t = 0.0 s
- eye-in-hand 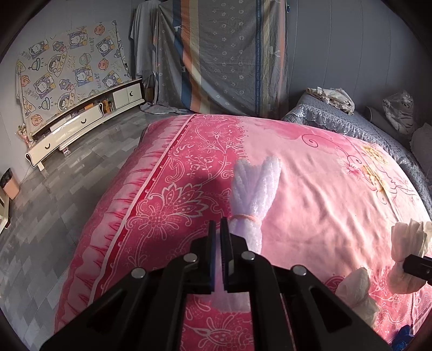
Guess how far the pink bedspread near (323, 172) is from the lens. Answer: 0.8 ft.
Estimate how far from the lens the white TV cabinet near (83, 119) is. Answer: Roughly 4.8 ft.
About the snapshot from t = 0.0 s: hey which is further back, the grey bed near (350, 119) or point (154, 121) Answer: My answer is point (154, 121).
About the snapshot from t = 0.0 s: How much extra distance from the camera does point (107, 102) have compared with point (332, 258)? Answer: My estimate is 5.1 ft.
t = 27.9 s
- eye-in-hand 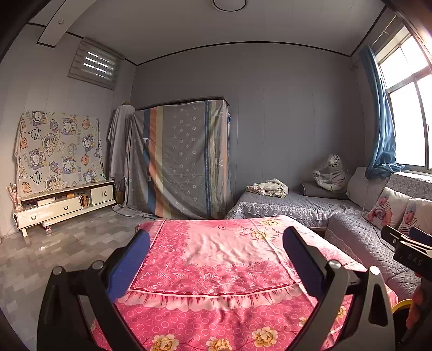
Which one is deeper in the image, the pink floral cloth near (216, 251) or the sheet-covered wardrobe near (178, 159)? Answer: The farther one is the sheet-covered wardrobe.
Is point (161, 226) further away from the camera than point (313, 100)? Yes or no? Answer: No
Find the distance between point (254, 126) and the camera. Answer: It's roughly 7.6 ft from the lens.
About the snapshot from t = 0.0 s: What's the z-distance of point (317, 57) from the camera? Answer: About 3.9 ft from the camera.
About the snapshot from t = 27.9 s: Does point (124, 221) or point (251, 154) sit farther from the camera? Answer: Point (251, 154), I'd say.
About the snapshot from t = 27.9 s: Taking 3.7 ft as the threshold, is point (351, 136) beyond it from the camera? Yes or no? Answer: Yes
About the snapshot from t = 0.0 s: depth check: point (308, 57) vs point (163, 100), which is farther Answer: That's point (163, 100).
